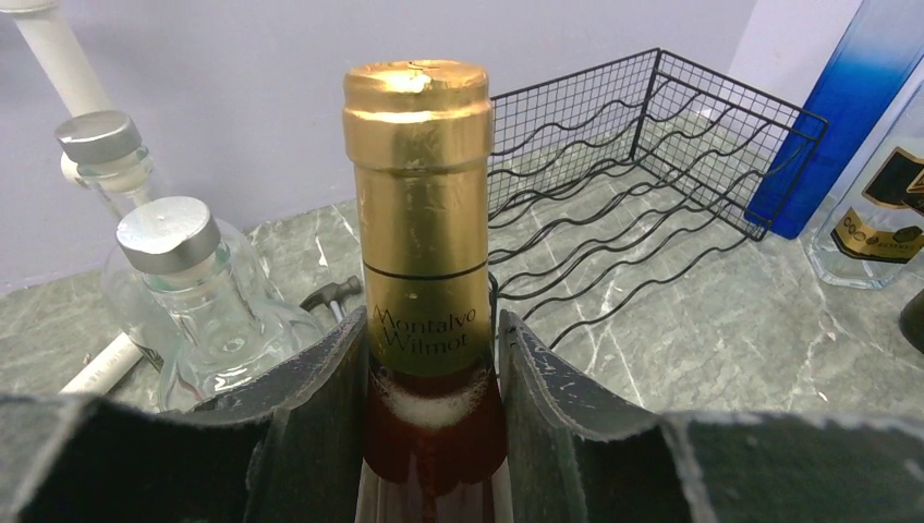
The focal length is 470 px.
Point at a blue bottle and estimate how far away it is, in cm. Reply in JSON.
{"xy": [874, 60], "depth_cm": 39.8}
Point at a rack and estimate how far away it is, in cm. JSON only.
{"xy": [640, 141], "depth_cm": 66.0}
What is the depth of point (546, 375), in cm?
9.2
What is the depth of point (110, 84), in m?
0.404
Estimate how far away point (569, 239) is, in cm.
52.2
